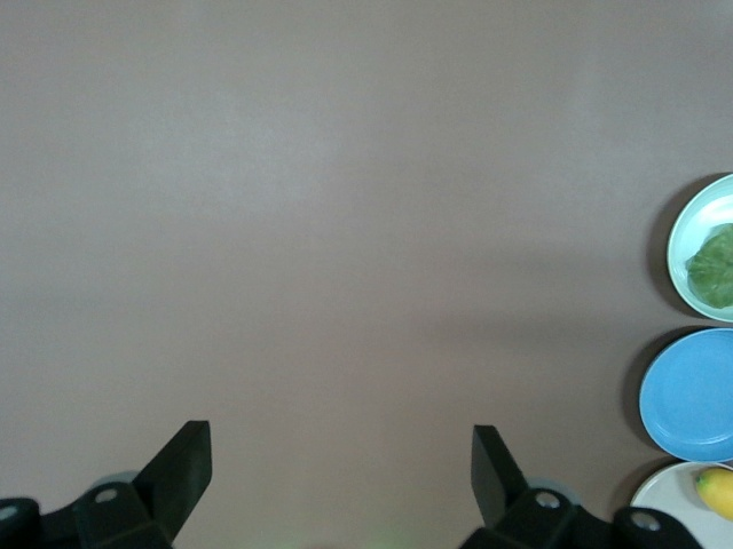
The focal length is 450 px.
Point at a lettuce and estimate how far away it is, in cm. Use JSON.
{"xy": [716, 265], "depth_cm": 55.9}
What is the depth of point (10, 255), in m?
0.57
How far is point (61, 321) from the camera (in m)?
0.59
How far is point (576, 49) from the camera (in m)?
0.52
